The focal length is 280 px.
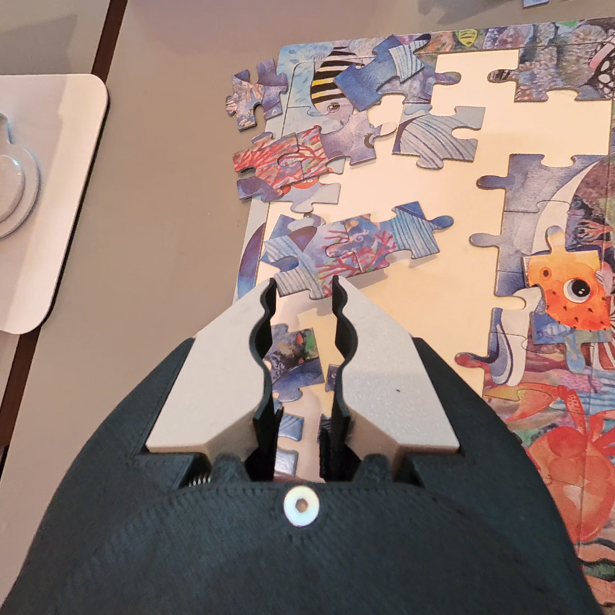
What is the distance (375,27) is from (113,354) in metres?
0.292

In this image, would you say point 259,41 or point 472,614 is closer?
point 472,614

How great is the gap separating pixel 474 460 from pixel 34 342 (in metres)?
0.302

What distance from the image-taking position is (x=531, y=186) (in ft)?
0.524

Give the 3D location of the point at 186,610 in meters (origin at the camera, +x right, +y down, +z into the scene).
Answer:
(-0.017, 0.041, 0.038)

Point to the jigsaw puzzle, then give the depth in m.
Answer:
(441, 206), 0.170 m

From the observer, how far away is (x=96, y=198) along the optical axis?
22.7 centimetres

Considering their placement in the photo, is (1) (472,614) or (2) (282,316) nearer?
(1) (472,614)

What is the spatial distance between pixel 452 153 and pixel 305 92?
10.9cm

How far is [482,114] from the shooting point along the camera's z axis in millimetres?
171

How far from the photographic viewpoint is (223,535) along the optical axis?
45mm

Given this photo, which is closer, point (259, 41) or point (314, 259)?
point (314, 259)

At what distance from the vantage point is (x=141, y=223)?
0.705ft

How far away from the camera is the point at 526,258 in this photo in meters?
0.154

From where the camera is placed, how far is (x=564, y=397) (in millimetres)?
144

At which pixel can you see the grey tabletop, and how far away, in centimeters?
(171, 199), 21.2 centimeters

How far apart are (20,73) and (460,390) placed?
0.440 m

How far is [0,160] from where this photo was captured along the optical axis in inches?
9.49

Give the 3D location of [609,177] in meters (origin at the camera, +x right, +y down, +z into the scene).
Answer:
(0.160, -0.069, 0.153)
